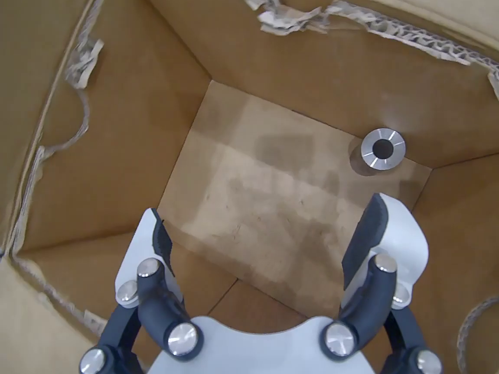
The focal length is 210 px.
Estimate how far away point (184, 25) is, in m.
0.18
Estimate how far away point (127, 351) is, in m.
0.07
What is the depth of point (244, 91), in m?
0.27
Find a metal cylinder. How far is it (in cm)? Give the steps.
Pixel: (382, 149)
Edges: (349, 160), (404, 142)
Size in the image = sqrt((404 - 349)^2 + (160 - 142)^2) = 58 px
Physical size ≈ 5.9 cm
Depth = focal length * physical size / size in the image = 210 * 5.9 / 58 = 21.4 cm
